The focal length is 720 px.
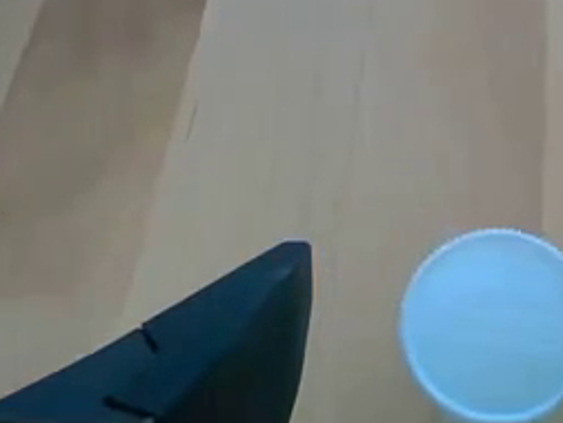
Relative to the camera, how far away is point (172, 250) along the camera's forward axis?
17.8 cm

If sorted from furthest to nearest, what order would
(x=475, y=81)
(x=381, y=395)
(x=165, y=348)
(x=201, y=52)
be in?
(x=201, y=52), (x=475, y=81), (x=381, y=395), (x=165, y=348)

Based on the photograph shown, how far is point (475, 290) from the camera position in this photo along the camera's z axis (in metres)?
0.099

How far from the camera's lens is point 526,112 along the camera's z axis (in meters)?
0.169

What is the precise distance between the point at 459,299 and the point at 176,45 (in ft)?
0.420

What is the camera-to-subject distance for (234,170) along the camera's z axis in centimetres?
18.2

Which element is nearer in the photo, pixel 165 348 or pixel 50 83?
pixel 165 348

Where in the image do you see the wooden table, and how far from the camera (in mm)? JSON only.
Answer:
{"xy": [147, 83], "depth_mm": 198}

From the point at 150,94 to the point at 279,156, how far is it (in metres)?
0.041

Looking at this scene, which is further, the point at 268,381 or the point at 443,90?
the point at 443,90

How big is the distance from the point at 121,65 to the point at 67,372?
142mm

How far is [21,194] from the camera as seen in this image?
19.3 cm

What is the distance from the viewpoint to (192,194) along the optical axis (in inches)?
7.17

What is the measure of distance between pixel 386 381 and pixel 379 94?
7.1 cm

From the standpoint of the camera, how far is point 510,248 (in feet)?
0.323

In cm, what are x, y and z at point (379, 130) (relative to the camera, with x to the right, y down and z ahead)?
(2.4, -2.0, 17.7)

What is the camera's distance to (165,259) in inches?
6.98

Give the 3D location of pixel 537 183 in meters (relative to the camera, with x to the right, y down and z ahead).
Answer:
(0.060, -0.006, 0.162)
